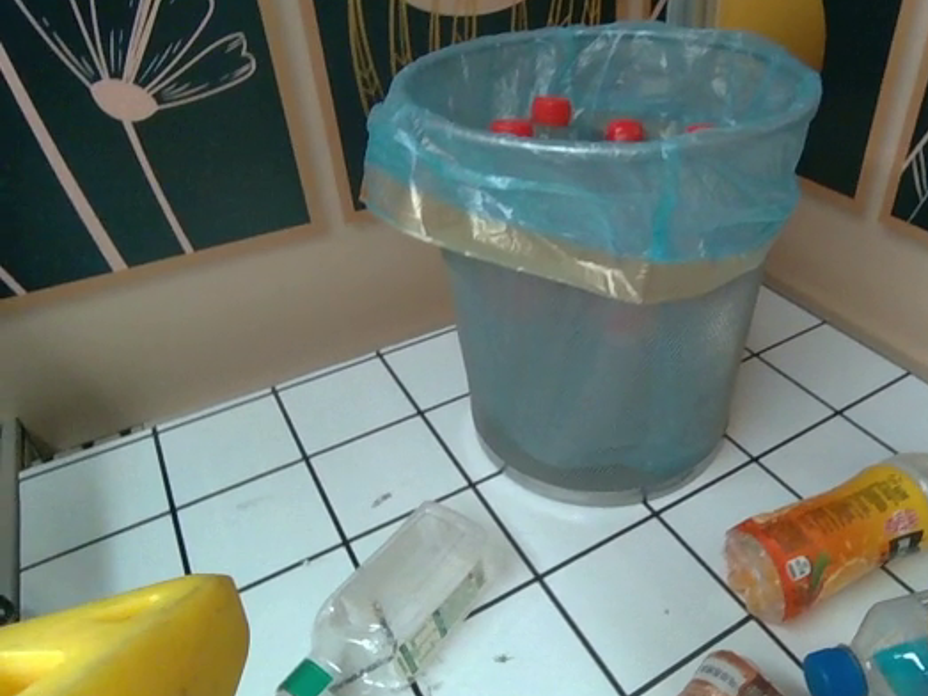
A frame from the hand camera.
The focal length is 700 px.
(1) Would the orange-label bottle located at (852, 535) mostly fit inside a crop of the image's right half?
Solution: yes
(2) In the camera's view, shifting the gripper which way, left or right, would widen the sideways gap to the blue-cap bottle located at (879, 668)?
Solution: left
